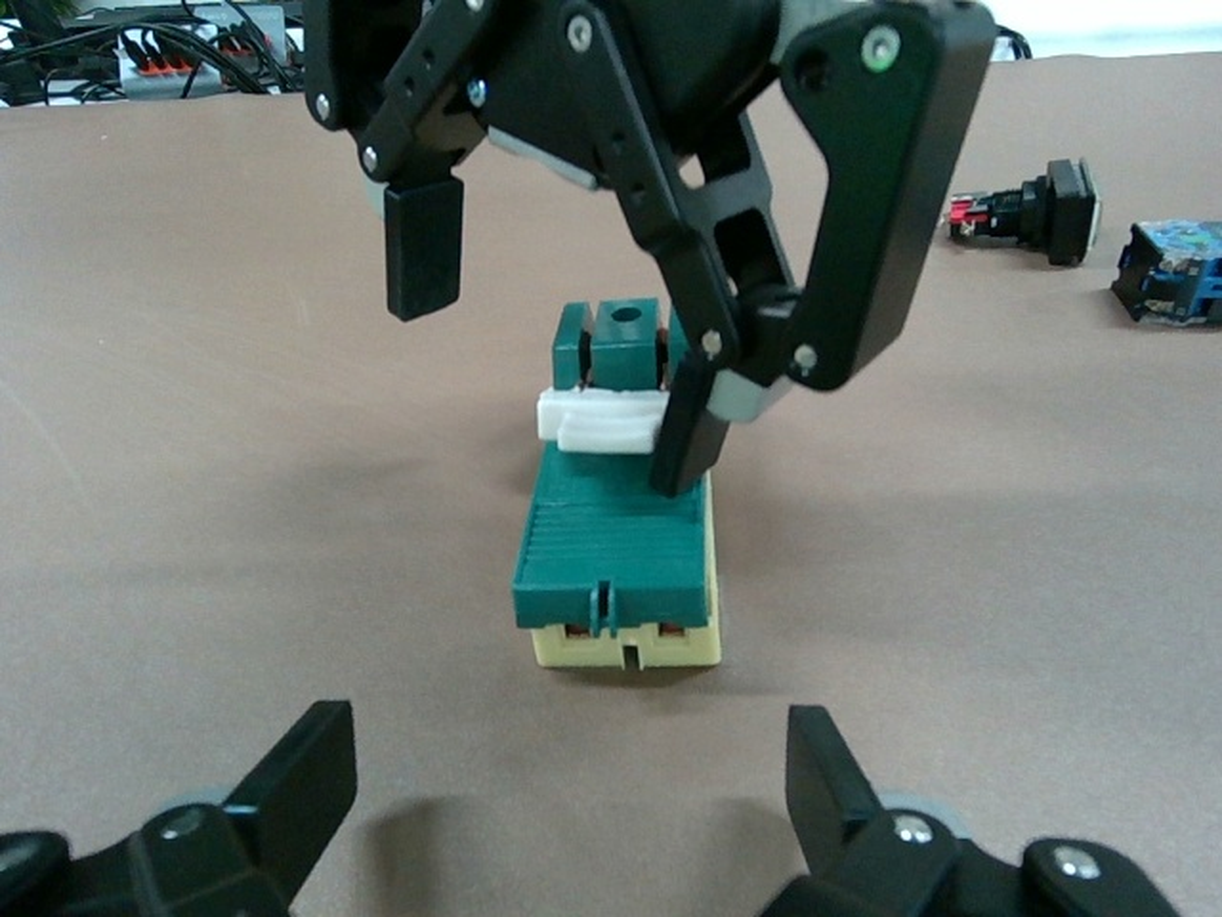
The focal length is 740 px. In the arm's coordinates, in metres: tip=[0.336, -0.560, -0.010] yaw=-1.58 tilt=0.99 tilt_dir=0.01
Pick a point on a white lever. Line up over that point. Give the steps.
White lever: pixel (602, 419)
Where the gripper would land: (570, 746)
Gap right in the image: about 0.009 m
Gap up in the image: about 0.059 m
Image right, in the arm's axes = (cos(yaw), sin(yaw)) = (cos(-1.58), sin(-1.58)) = (-0.009, -1.000)
Image up, in the arm's axes = (-sin(yaw), cos(yaw)) = (1.000, -0.009)
Move = gap right * image right + gap up * image up = 0.009 * (-0.009, -1.000) + 0.059 * (1.000, -0.009) = (0.059, -0.010) m
New position = tip + move = (0.336, -0.560) + (0.059, -0.010) = (0.395, -0.570) m
Length of the move = sqrt(0.059^2 + (-0.010)^2) = 0.060 m
Lined up already (within 0.02 m)? 0.060 >= 0.02, so no
